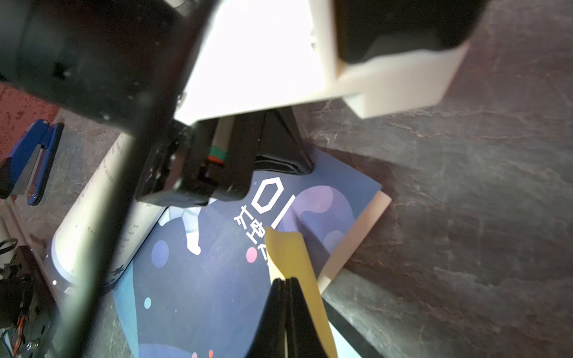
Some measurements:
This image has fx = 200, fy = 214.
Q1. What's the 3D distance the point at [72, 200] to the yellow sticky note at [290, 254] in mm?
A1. 415 millimetres.

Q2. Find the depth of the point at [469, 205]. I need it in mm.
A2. 127 millimetres.

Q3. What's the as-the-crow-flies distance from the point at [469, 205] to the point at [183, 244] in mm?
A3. 244 millimetres.

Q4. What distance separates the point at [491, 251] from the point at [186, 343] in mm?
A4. 246 millimetres.

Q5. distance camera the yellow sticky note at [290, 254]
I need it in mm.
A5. 132 millimetres.

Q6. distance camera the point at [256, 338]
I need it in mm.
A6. 63 millimetres.

